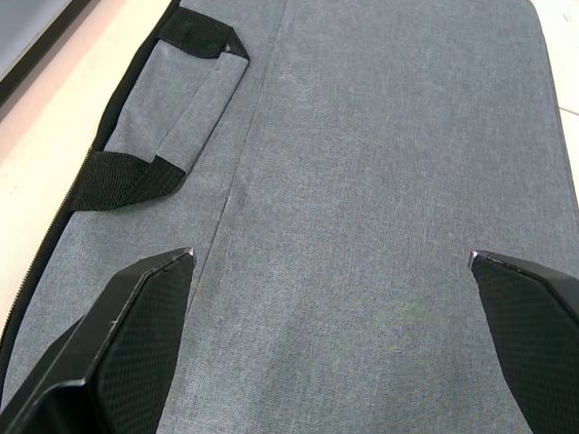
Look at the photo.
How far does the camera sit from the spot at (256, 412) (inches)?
6.3
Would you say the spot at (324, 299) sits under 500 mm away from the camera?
yep
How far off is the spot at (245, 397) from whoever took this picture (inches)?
6.4
